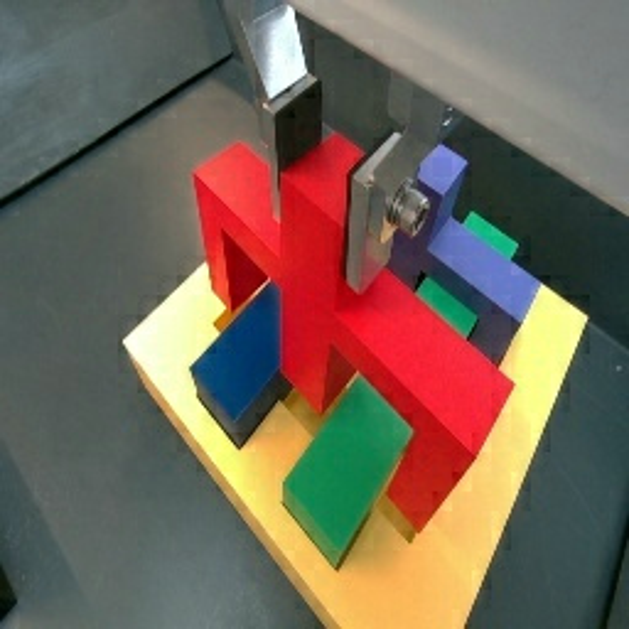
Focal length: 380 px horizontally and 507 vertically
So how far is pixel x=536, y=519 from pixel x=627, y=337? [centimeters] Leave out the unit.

15.8

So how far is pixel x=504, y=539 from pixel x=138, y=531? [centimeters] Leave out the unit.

24.4

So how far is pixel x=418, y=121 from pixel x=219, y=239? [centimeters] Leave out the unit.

11.9

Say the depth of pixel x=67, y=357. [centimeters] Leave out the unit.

30.3

